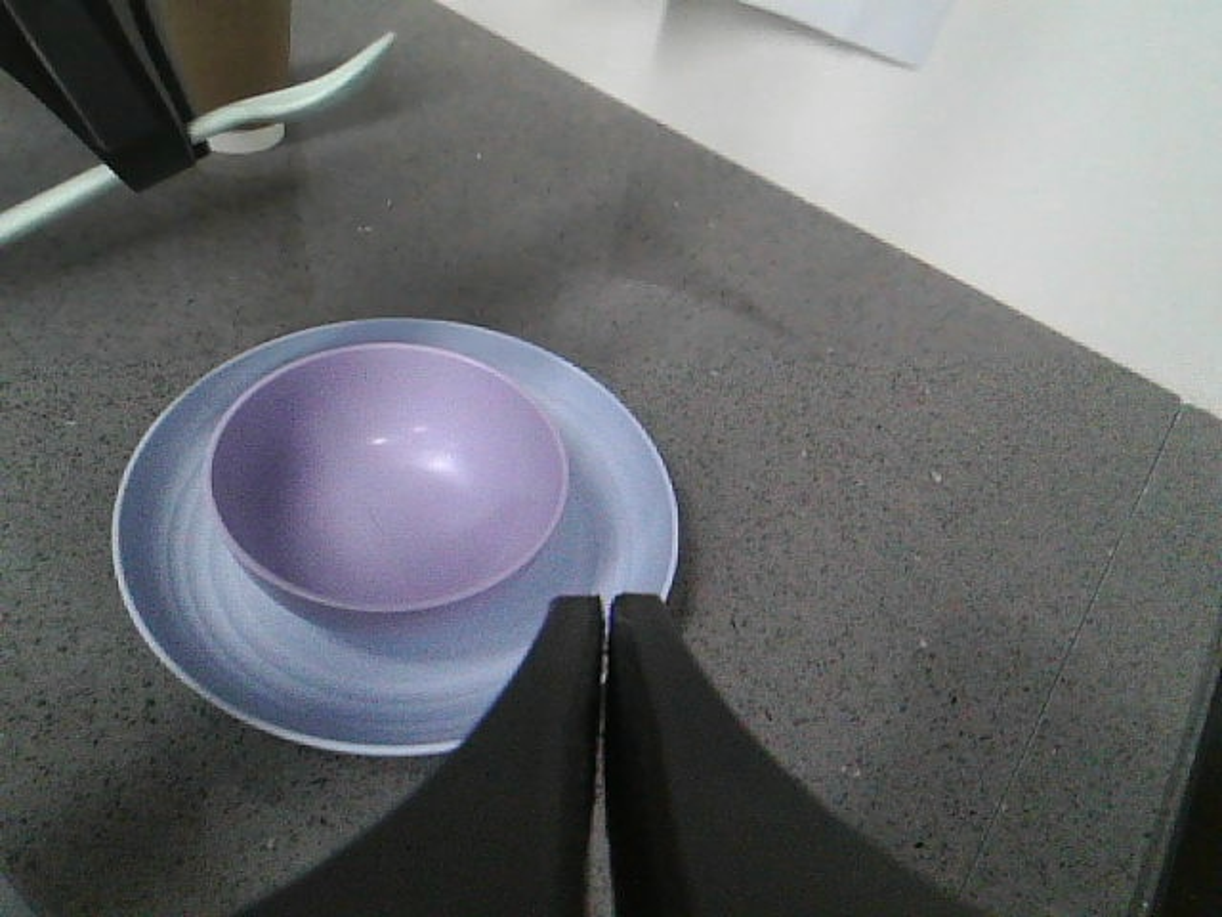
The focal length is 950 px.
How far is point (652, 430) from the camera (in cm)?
47.2
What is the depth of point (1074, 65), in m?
0.531
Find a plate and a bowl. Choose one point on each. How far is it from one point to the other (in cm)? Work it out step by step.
Plate: pixel (367, 682), depth ~ 34.4 cm
Bowl: pixel (388, 476), depth ~ 41.8 cm
Gap in the image plane ~ 7.1 cm
Depth gap = 41.8 - 34.4 = 7.4 cm
Distance = sqrt(gap in the image plane**2 + depth gap**2) = sqrt(7.1**2 + 7.4**2) = 10.3 cm
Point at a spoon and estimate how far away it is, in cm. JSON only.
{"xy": [294, 104], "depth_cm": 36.3}
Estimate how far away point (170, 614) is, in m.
0.336
